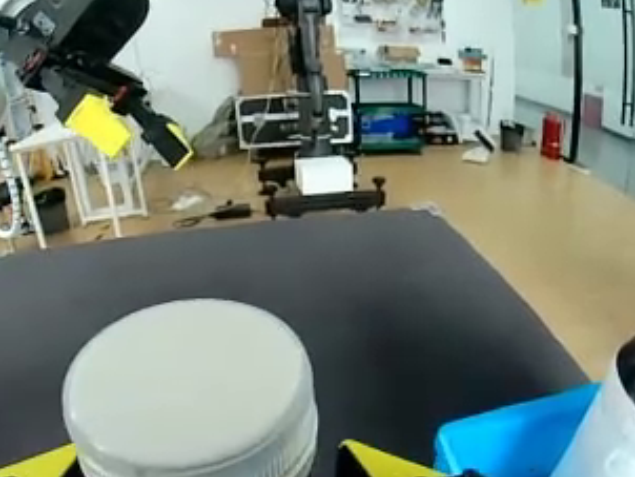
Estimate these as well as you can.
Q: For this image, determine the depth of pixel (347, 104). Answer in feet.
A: 11.6 ft
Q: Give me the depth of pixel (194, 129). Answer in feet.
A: 13.1 ft
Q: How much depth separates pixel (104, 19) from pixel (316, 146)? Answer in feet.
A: 7.3 ft
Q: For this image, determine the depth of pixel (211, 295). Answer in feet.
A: 1.5 ft
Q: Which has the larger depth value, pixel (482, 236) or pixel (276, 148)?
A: pixel (276, 148)
